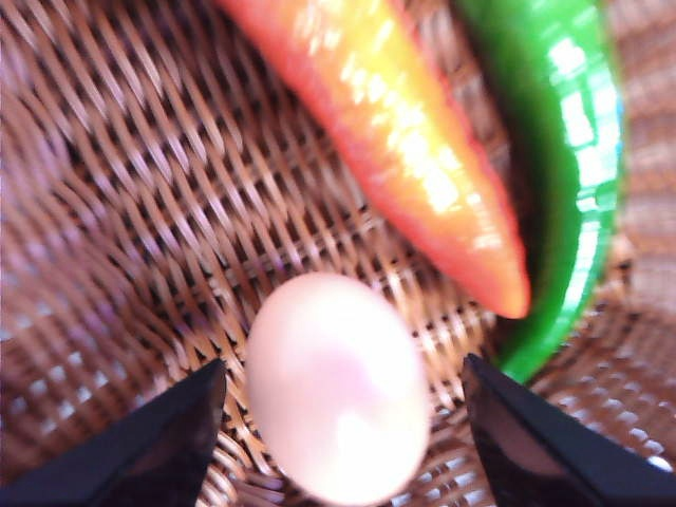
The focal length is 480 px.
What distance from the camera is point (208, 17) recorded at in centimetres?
12.4

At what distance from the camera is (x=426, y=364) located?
0.509ft

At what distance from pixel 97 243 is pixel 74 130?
3.0cm

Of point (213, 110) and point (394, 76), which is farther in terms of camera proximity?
point (213, 110)

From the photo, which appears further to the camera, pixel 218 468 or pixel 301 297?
pixel 218 468

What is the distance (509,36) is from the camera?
0.369ft

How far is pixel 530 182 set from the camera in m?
0.134

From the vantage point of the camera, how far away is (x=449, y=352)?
0.509 feet

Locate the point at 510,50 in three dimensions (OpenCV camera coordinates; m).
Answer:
(0.038, -0.048, 0.115)

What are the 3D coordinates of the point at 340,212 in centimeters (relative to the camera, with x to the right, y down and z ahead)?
(-0.3, -1.2, 14.1)

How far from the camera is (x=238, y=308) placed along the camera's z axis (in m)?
0.142

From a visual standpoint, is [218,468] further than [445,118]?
Yes

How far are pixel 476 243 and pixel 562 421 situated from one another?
0.162ft

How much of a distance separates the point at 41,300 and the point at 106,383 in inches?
1.00

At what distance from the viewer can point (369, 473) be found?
0.113m

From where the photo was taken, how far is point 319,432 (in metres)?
0.112

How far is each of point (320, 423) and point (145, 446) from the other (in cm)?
4.1

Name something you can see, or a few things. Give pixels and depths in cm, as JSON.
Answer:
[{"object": "orange-red carrot", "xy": [391, 148], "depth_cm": 11.2}, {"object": "brown wicker basket", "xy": [126, 212], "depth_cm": 13.2}, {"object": "green pepper", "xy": [560, 160], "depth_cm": 12.0}, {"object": "pale pinkish egg", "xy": [338, 387], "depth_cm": 11.2}]
